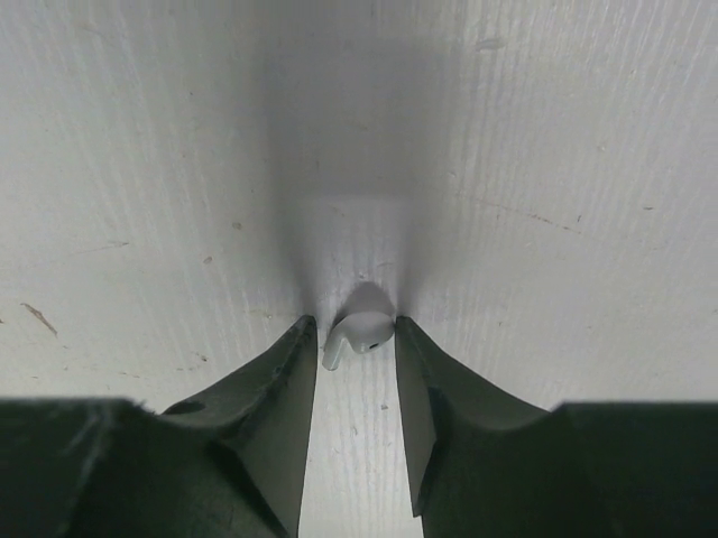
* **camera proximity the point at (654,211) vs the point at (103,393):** The point at (654,211).
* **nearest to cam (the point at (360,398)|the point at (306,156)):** The point at (306,156).
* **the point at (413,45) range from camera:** 9.8 centimeters.
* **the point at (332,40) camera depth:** 9.8 centimeters.
